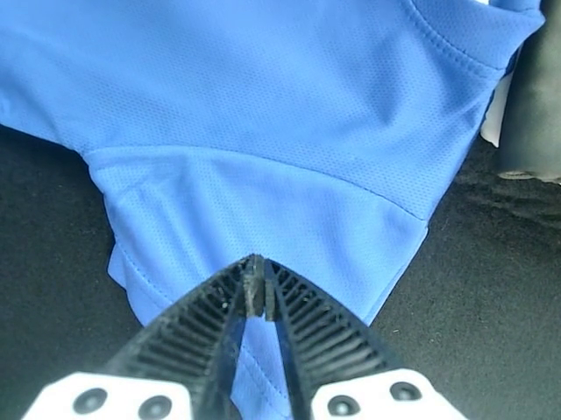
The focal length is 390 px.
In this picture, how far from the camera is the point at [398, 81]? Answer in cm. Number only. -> 16.1
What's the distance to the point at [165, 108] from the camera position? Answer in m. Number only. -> 0.159
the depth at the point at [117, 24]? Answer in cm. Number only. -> 16.1
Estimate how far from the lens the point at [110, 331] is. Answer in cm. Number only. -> 18.8
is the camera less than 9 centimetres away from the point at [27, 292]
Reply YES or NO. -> NO
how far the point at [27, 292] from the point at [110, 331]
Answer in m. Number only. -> 0.041
